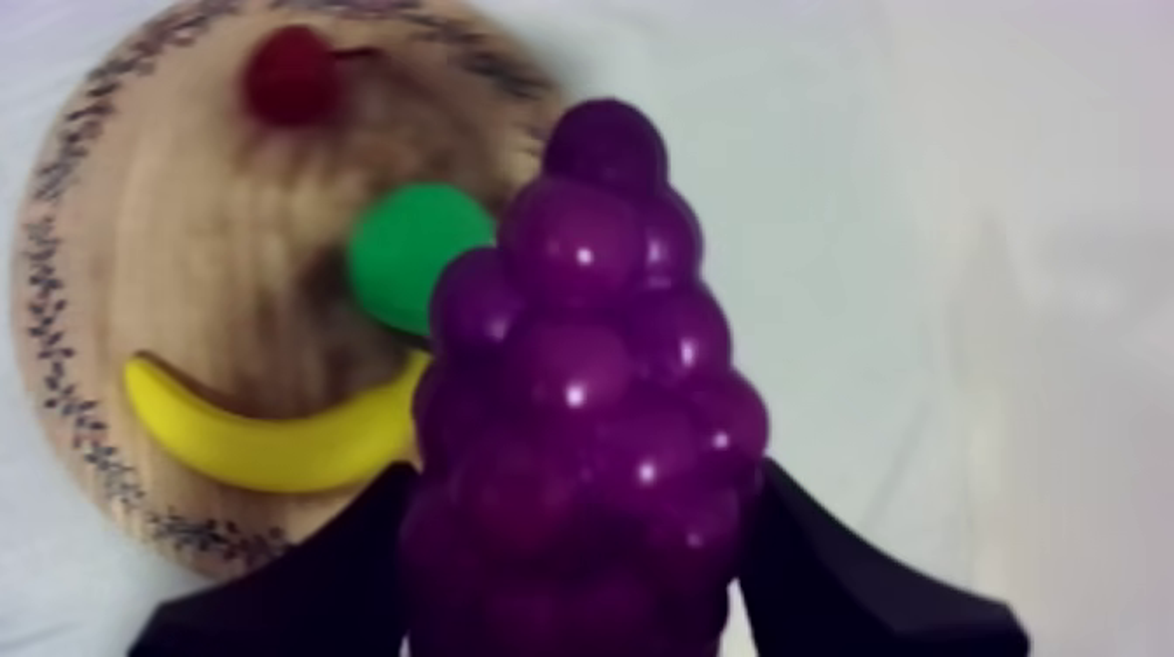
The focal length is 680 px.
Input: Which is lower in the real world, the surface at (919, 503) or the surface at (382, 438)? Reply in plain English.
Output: The surface at (919, 503) is lower.
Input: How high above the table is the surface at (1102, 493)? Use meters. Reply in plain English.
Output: Its height is 0.103 m.
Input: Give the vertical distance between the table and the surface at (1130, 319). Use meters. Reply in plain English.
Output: Its height is 0.127 m.
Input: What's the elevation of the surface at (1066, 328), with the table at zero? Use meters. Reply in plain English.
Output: It's 0.079 m up.
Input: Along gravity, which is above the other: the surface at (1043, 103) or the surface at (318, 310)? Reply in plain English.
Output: The surface at (1043, 103) is higher.
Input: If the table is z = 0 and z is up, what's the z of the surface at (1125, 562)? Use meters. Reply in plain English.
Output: Its height is 0.126 m.
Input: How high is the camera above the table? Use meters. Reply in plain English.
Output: It's 0.324 m up.
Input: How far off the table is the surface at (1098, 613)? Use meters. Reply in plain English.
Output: It's 0.107 m up.
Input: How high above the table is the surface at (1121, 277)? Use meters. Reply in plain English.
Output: Its height is 0.124 m.
